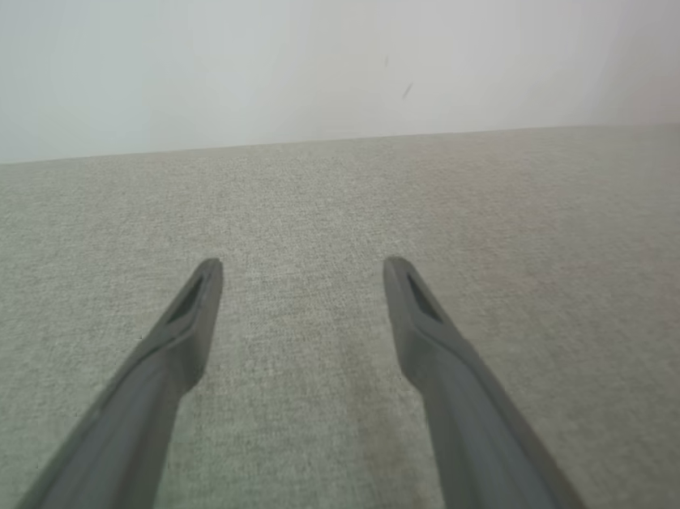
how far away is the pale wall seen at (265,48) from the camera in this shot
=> 0.433 meters
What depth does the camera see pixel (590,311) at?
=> 0.165 meters
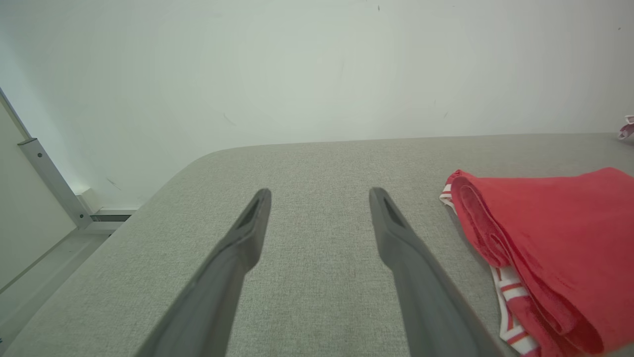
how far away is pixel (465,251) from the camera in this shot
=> 0.231 meters
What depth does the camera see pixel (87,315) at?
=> 0.214 meters
